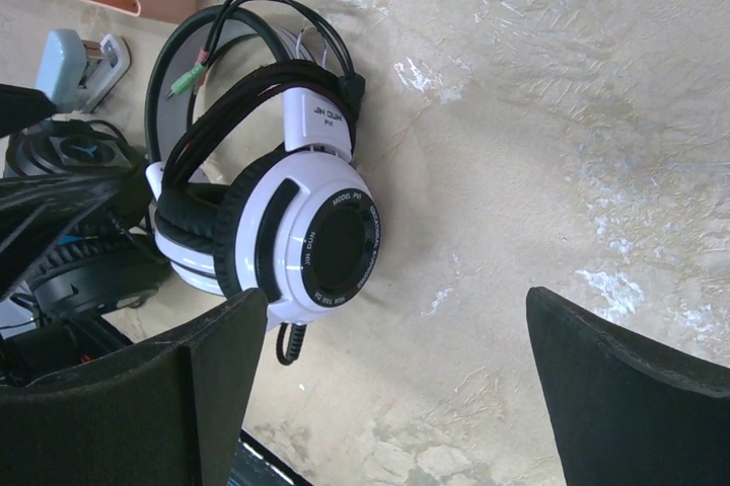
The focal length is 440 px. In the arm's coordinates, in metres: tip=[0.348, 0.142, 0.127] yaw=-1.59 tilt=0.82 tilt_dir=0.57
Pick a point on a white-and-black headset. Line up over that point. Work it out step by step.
White-and-black headset: at (274, 233)
Going straight down, the gripper lands at: (503, 234)
Offset right in the image ≈ -0.086 m
Offset up in the image ≈ 0.007 m
Image right, in the arm's axes = (cos(yaw), sin(yaw)) = (cos(-1.59), sin(-1.59)) = (-0.019, -1.000)
Image up, in the arm's axes = (-sin(yaw), cos(yaw)) = (1.000, -0.019)
Move = offset right × image right + offset up × image up = -0.086 × (-0.019, -1.000) + 0.007 × (1.000, -0.019) = (0.009, 0.086) m
Goal = tip + move = (0.348, 0.142) + (0.009, 0.086) = (0.357, 0.228) m
Length of the move = √(0.009² + 0.086²) = 0.086 m
Lined up to begin with (within 0.02 m)? 0.086 ≥ 0.02, so no
